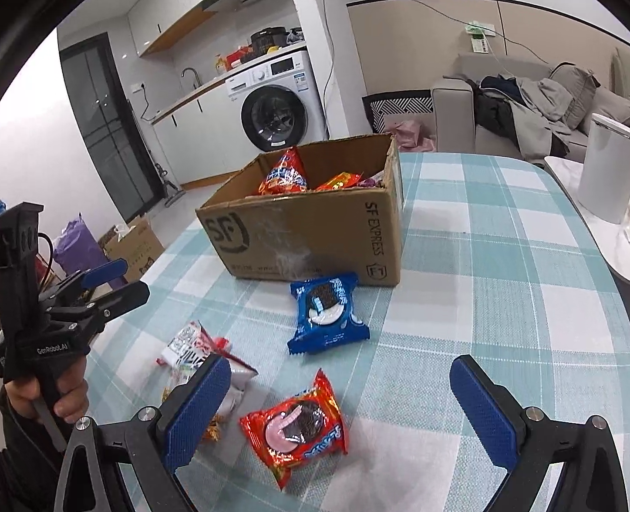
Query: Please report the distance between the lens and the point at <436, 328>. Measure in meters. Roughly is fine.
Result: 0.20
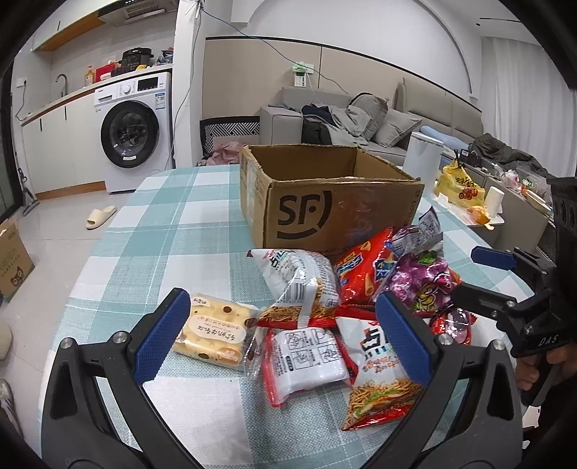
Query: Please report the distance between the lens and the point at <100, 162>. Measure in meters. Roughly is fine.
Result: 1.22
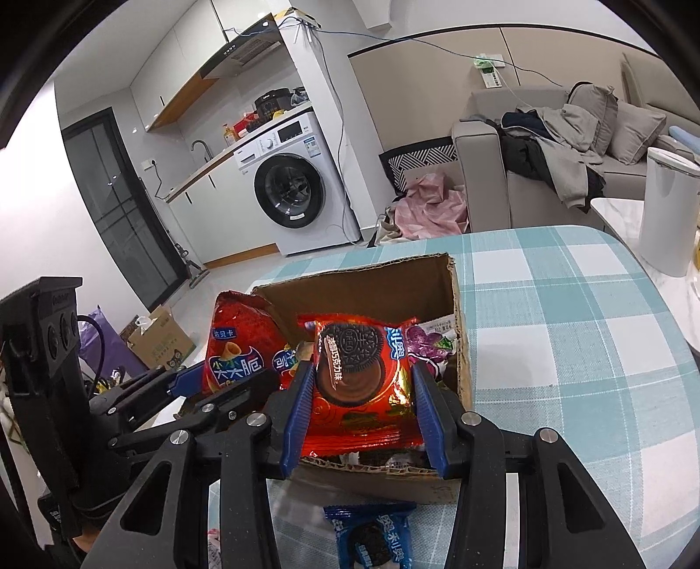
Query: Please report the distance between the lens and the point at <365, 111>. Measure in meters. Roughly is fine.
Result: 1.45
